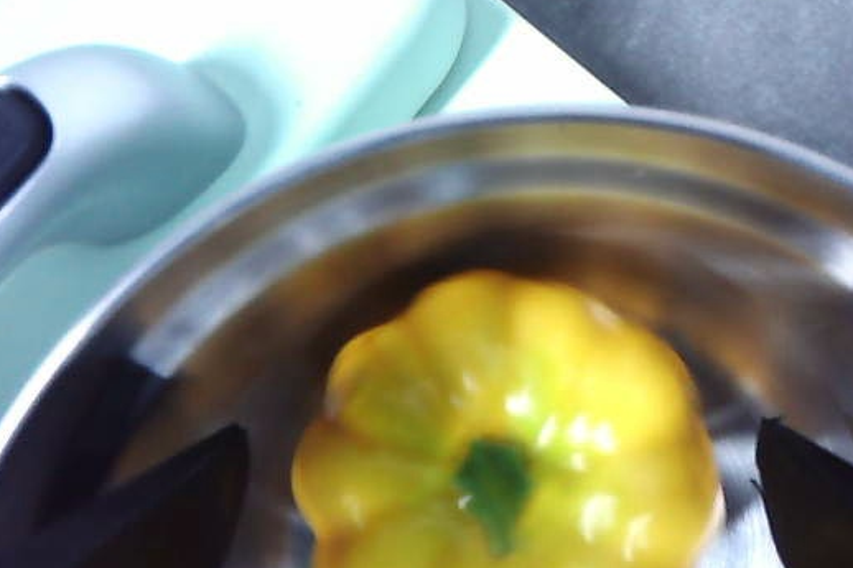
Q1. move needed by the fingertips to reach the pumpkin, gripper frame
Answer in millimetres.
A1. Left by 0 mm, down by 1 mm and back by 6 mm.

